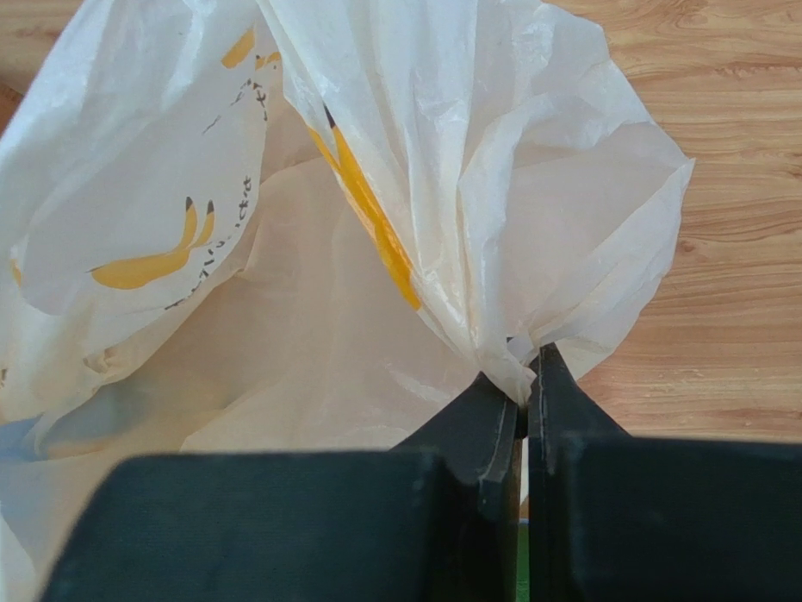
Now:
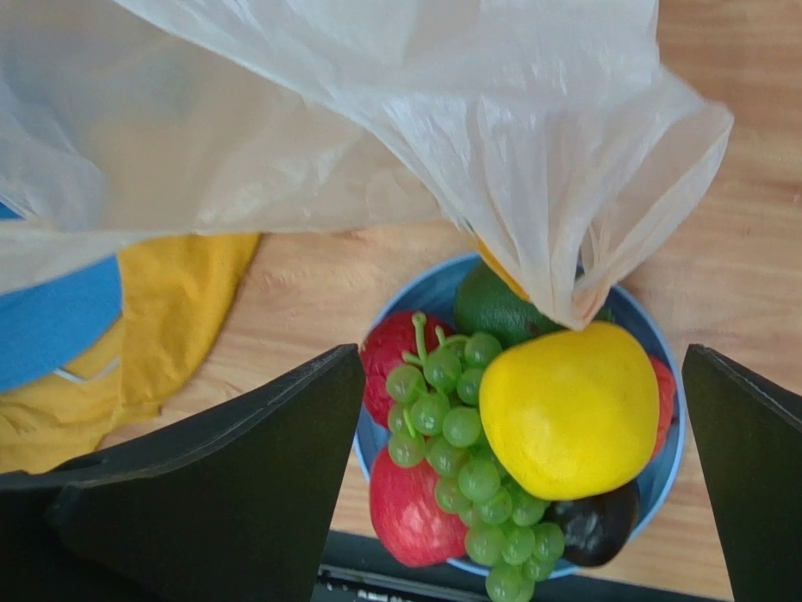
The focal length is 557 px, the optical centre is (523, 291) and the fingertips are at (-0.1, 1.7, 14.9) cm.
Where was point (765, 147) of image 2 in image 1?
[709, 379]
